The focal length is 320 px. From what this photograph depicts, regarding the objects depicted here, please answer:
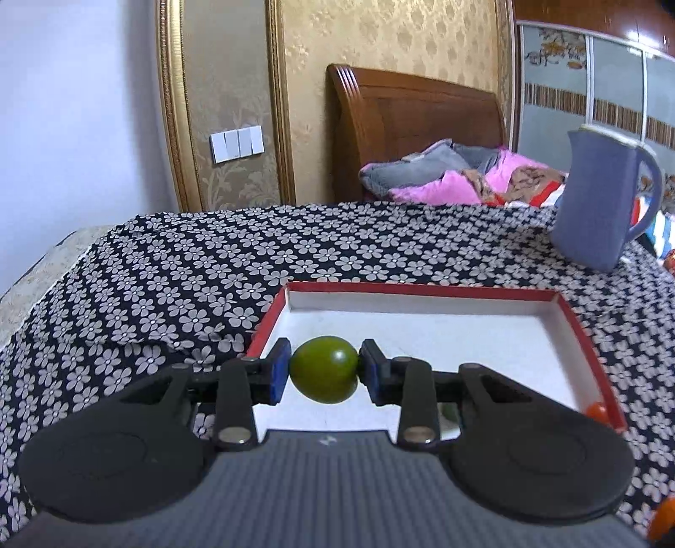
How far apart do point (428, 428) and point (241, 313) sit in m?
0.304

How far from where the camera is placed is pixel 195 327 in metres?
0.325

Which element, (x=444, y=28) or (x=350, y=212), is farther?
(x=444, y=28)

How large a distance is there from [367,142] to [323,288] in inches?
37.88

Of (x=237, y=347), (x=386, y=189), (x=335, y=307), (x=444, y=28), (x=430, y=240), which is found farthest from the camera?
(x=444, y=28)

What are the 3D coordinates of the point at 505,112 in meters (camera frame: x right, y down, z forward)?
(1.611, -1.415, 2.260)

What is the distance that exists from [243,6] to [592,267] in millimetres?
1105

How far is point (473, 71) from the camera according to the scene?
1.741 meters

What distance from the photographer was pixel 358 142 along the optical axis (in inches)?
43.08

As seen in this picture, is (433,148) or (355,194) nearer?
(355,194)

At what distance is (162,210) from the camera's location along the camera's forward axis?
34.07 inches

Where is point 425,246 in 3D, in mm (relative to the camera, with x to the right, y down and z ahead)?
(148, -33, 459)

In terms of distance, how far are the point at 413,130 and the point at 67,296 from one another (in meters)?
1.433

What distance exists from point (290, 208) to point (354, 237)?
17.8cm

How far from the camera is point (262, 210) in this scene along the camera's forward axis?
610mm

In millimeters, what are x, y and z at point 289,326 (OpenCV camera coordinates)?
(-39, 59, 317)

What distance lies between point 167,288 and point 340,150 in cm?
94.7

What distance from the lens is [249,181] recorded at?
3.158ft

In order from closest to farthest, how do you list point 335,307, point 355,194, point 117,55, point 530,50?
point 335,307 < point 117,55 < point 355,194 < point 530,50

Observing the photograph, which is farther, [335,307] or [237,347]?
[335,307]

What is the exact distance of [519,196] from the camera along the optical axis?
1.246 metres

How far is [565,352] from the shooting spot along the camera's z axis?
25.0cm

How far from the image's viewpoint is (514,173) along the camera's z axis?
4.522ft
